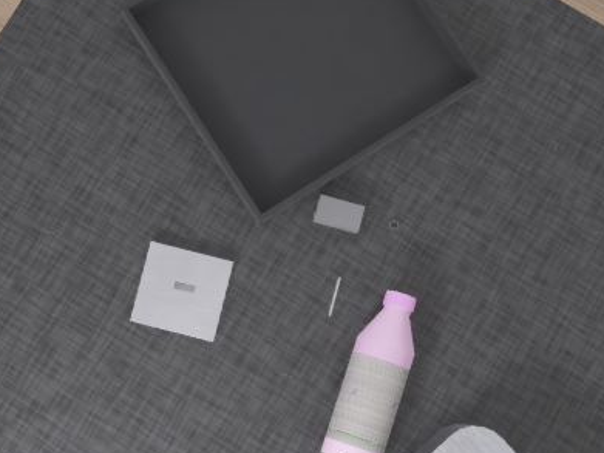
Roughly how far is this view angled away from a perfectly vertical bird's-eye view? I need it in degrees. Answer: 10 degrees
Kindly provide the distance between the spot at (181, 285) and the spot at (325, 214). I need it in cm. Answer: 16 centimeters
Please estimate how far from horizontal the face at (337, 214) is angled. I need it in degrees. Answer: 0 degrees
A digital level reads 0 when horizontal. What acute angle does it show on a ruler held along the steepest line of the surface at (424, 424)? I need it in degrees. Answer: 0 degrees
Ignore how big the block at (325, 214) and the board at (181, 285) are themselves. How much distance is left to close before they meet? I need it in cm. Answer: 9 centimeters
